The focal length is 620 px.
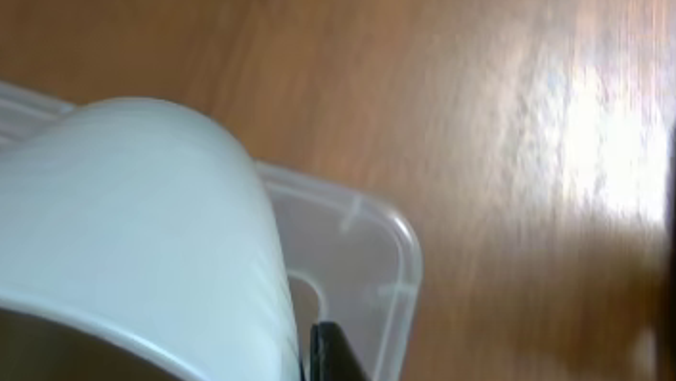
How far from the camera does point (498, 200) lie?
40.9 centimetres

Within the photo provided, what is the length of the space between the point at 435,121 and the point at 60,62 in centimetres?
24.9

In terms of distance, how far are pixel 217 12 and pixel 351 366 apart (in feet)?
1.230

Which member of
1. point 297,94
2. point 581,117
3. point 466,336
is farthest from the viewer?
point 581,117

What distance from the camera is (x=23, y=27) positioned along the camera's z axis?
390 mm

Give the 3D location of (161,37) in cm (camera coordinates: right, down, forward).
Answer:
(-11.8, -10.3, 40.4)

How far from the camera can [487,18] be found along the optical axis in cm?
44.7

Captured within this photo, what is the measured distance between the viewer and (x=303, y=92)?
16.09 inches

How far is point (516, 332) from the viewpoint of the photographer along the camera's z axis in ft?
1.272

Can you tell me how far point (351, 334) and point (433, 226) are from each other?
0.280 feet

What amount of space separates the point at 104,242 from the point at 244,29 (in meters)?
0.366

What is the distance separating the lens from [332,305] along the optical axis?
1.212 ft

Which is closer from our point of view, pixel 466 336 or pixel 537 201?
pixel 466 336

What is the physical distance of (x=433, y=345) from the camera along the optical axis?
0.378 m

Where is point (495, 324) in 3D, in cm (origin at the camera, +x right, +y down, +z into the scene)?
(9.4, 8.0, 38.7)

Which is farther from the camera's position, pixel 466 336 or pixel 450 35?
pixel 450 35

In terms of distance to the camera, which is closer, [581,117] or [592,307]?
[592,307]

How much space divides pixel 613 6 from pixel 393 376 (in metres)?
0.361

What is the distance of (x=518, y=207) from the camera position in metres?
0.410

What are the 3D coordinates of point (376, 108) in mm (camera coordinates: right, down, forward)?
(25, -55, 413)

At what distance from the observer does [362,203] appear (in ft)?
0.828

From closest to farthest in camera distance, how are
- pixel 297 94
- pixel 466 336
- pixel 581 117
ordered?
pixel 466 336, pixel 297 94, pixel 581 117

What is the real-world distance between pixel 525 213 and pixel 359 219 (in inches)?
7.50
